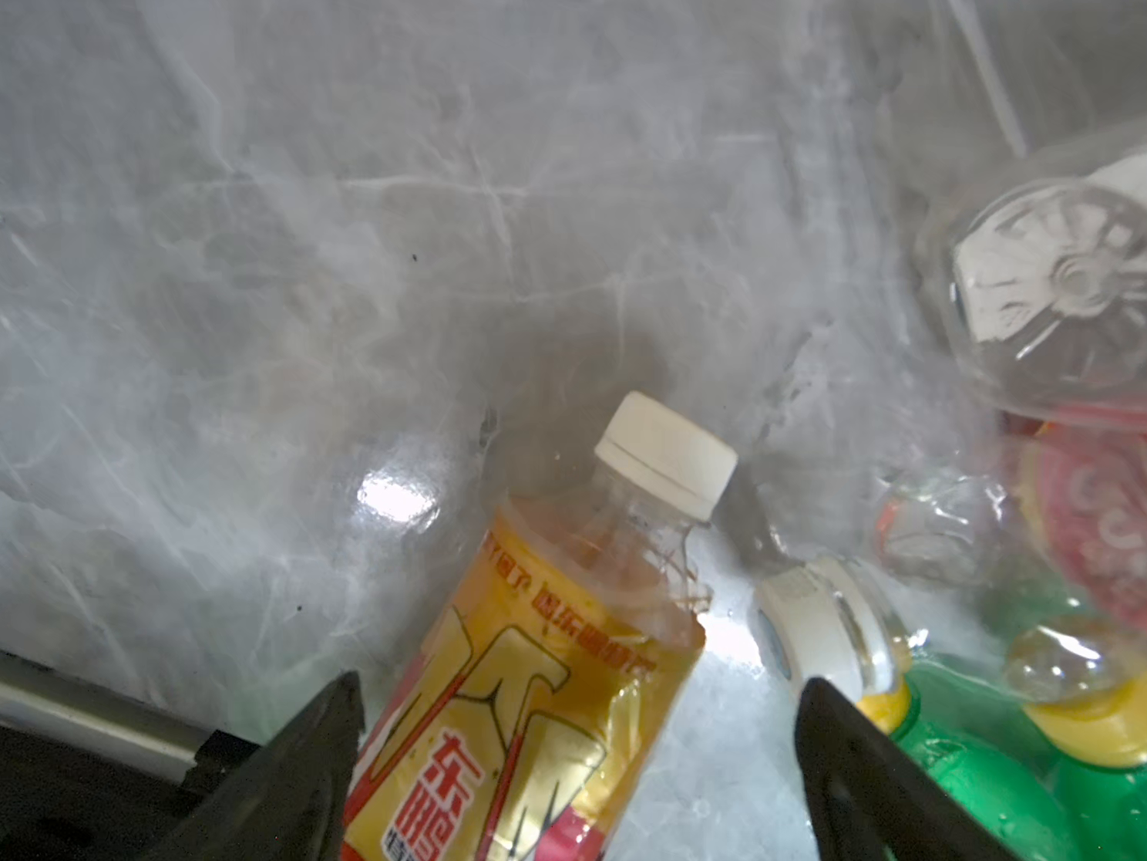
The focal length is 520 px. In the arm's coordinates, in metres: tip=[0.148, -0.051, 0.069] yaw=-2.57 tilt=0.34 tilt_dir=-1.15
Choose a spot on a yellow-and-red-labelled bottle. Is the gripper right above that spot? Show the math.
Yellow-and-red-labelled bottle: pixel (543, 683)
Going straight down, the gripper lands at: (570, 698)
Offset right in the image ≈ -0.005 m
Offset up in the image ≈ 0.001 m
Image right, in the arm's axes = (cos(yaw), sin(yaw)) = (cos(-2.57), sin(-2.57)) = (-0.841, -0.541)
Image up, in the arm's axes = (-sin(yaw), cos(yaw)) = (0.541, -0.841)
Move = offset right × image right + offset up × image up = -0.005 × (-0.841, -0.541) + 0.001 × (0.541, -0.841) = (0.005, 0.002) m
New position = tip + move = (0.148, -0.051) + (0.005, 0.002) = (0.153, -0.049) m
Length of the move = √(0.005² + 0.002²) = 0.005 m
Lined up (within 0.02 m)? 0.005 < 0.02, so yes
